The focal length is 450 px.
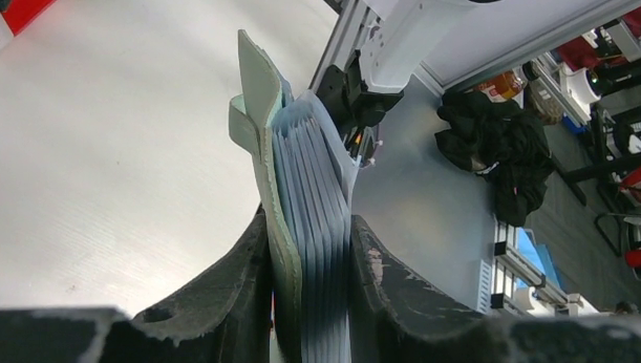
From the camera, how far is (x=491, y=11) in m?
0.811

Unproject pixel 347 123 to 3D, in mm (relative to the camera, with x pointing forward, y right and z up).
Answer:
(664, 40, 86)

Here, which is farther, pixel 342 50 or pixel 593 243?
pixel 593 243

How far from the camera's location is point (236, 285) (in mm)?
89

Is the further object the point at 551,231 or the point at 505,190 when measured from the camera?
the point at 551,231

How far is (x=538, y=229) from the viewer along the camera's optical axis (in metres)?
2.993

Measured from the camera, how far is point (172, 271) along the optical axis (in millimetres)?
494

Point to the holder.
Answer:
[305,153]

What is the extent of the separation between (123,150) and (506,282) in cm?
76.0

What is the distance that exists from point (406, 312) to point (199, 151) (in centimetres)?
51.1

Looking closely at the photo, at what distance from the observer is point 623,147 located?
13.280 ft

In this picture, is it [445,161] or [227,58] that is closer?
[227,58]

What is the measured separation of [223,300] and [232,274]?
13 mm

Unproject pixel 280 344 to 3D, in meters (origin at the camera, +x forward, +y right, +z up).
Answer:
(0.125, -0.011, -0.044)

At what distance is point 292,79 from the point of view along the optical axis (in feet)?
2.276

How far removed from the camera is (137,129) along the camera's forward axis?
0.511 meters

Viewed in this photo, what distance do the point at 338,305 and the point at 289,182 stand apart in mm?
36

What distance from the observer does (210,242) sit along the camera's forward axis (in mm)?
531
